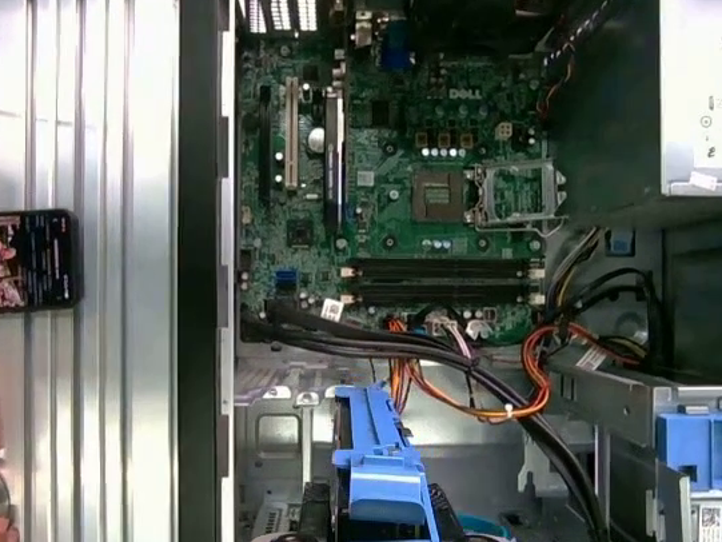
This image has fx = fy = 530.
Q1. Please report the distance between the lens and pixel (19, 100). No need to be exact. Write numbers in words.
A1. Seventeen inches

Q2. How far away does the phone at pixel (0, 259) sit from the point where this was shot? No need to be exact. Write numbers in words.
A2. Sixteen inches

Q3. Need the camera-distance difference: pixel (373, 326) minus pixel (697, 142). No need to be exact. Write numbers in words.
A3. Five inches

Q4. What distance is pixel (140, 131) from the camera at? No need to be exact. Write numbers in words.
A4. Seventeen inches

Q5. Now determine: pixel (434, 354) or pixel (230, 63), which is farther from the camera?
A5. Pixel (434, 354)

